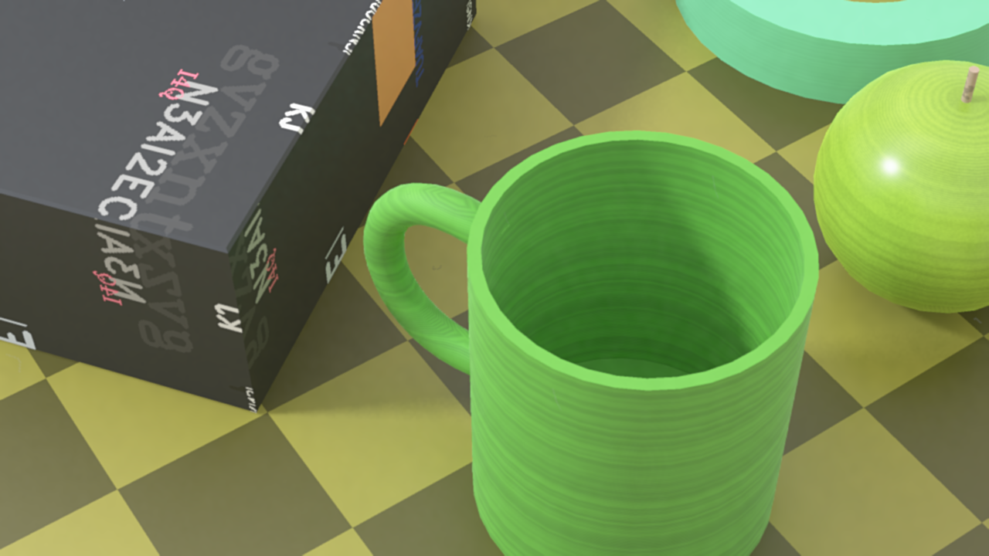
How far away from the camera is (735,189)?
39.7 cm

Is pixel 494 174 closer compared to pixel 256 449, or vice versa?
pixel 256 449

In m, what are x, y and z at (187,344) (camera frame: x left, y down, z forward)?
(0.077, 0.017, 0.437)

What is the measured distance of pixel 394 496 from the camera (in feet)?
1.42

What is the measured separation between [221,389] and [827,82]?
0.677ft

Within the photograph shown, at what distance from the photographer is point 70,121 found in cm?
43.2

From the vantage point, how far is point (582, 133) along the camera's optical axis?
51.9 cm

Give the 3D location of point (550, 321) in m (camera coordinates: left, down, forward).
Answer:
(-0.014, 0.011, 0.438)

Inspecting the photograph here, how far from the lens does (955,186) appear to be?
1.403 ft

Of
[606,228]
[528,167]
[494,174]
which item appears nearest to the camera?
[528,167]

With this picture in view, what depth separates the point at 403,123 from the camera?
1.671 feet

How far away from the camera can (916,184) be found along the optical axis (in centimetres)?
43.0

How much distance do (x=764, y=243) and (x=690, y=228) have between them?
0.02m

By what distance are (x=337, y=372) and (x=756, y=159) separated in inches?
5.64

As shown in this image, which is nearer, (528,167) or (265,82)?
(528,167)

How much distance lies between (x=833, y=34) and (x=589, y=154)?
0.474 feet

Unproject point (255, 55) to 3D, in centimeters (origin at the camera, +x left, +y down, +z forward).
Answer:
(6.2, -5.7, 44.8)

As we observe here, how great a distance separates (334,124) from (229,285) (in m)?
0.06

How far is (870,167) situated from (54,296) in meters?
0.21

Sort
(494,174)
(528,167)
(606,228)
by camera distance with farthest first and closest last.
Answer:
1. (494,174)
2. (606,228)
3. (528,167)

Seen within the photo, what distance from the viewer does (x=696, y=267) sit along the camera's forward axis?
42.3 cm

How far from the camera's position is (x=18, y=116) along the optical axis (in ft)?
1.42
